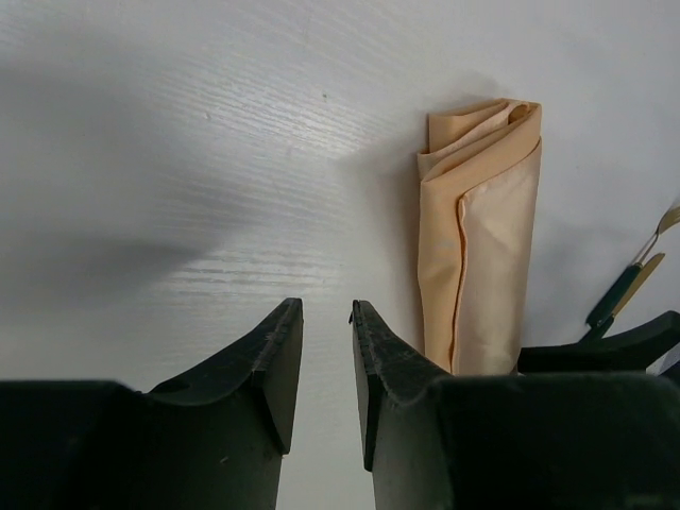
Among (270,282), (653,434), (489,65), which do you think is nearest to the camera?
(653,434)

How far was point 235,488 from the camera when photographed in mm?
70

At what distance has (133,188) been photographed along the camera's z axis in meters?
0.141

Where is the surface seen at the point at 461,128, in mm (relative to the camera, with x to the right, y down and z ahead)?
(57, -64, 199)

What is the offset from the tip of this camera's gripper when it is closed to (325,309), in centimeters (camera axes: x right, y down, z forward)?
(-0.3, 0.8, 6.0)

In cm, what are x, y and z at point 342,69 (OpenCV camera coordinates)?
(0.0, -7.9, 17.0)

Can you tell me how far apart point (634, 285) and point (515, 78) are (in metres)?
0.324

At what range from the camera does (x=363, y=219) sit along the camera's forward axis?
203mm

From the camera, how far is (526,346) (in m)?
0.353

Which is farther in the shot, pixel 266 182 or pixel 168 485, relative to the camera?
pixel 266 182

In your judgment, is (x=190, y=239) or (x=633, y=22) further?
(x=633, y=22)

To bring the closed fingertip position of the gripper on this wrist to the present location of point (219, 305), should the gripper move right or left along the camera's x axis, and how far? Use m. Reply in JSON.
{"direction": "left", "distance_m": 0.046}

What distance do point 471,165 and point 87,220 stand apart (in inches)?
6.20

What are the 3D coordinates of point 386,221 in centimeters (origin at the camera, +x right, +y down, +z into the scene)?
(2.2, -2.0, 21.2)

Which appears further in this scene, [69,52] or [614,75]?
[614,75]

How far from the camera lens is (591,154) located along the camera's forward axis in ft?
1.011

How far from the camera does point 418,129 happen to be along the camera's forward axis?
20.4cm

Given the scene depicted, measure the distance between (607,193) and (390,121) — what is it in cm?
25.1

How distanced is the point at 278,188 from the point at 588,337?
15.26 inches

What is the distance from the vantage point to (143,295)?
155mm

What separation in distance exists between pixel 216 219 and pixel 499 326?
0.178m

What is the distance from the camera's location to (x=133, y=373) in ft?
0.536

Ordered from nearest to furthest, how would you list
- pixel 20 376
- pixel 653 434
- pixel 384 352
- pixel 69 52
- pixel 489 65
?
pixel 653 434, pixel 384 352, pixel 69 52, pixel 20 376, pixel 489 65

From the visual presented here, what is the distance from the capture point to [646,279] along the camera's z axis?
0.473 meters

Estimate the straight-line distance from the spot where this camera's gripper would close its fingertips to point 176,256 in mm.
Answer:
61

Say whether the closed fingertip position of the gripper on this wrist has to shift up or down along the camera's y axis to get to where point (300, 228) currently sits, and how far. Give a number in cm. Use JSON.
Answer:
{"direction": "up", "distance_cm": 3.0}

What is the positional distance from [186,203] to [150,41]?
53 mm
